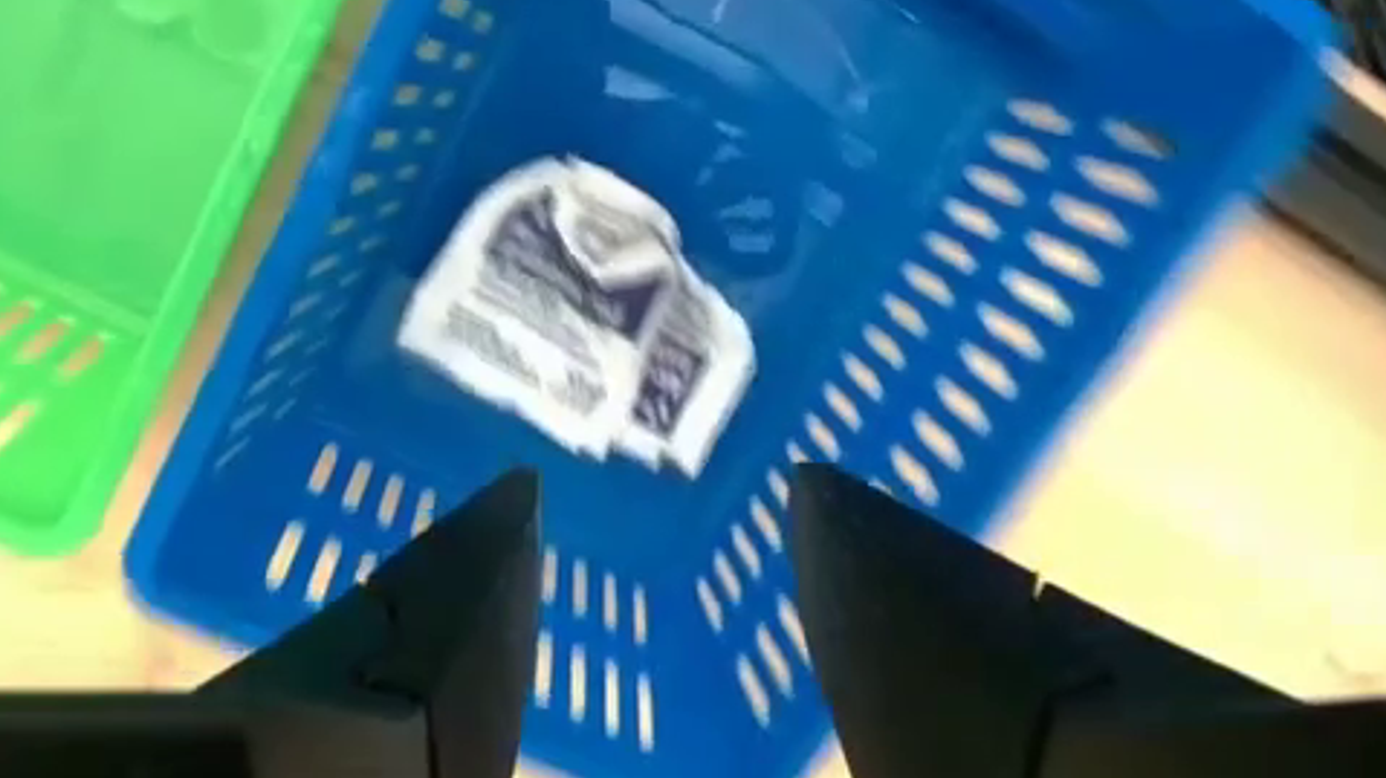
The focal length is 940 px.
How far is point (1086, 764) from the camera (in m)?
0.054
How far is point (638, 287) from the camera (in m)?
0.176
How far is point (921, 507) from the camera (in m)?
0.150
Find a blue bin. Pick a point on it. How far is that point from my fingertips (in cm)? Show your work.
Where the fingertips would meet: pixel (659, 503), depth ≈ 10.9 cm
Blue bin: pixel (886, 27), depth ≈ 16.9 cm
Ahead = object depth - fingertip depth = 16.9 - 10.9 = 6.0 cm
Right of the fingertips ≈ 4.7 cm
Down from the fingertips ≈ -7.6 cm
Total distance = √(ahead² + right² + down²) = √(6.0² + 4.7² + (-7.6)²) = 10.8 cm
